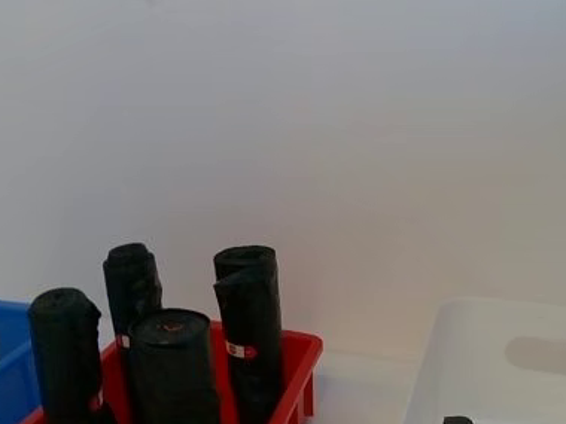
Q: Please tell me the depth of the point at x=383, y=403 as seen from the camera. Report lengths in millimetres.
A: Roughly 522 millimetres
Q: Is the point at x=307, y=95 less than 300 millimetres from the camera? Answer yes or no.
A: No
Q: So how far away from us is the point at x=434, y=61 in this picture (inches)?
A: Roughly 19.6 inches
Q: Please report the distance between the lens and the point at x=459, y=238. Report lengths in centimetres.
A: Roughly 53.6 centimetres
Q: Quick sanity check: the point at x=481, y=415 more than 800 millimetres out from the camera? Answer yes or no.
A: No
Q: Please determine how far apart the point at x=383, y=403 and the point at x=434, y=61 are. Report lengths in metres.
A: Roughly 0.305 metres
